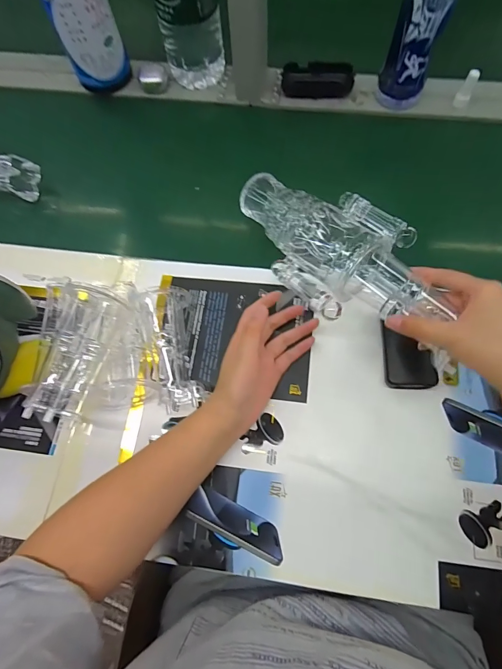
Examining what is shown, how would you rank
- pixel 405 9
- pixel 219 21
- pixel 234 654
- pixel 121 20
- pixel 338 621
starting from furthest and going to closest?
pixel 121 20
pixel 219 21
pixel 405 9
pixel 338 621
pixel 234 654

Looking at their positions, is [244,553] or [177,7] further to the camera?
[177,7]

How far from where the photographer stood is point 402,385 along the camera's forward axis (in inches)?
15.60

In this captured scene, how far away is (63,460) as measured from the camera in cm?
39.8

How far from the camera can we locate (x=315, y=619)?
33.8 centimetres

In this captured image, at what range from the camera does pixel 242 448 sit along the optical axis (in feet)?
1.274

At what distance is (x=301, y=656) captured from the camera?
0.254 meters

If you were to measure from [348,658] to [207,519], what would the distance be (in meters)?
0.165

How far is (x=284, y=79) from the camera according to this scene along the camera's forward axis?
1.875ft

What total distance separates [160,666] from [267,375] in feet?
0.834

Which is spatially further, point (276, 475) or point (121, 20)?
point (121, 20)

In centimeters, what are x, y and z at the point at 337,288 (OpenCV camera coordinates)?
(8.9, -4.6, 36.8)

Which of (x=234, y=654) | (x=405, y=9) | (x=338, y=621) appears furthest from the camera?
(x=405, y=9)

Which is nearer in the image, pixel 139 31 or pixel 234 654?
pixel 234 654

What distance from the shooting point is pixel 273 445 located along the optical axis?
1.278 feet

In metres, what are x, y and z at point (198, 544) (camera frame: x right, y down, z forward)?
(-0.053, 0.210, 0.360)

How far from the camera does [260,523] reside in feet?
1.197

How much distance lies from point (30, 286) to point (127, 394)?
213mm

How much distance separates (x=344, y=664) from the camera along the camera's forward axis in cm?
25.2

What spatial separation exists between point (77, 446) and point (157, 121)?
65.4cm

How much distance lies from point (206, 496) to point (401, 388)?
241 millimetres

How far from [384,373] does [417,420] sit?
59 mm

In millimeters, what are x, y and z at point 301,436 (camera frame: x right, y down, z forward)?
(55, 111, 390)
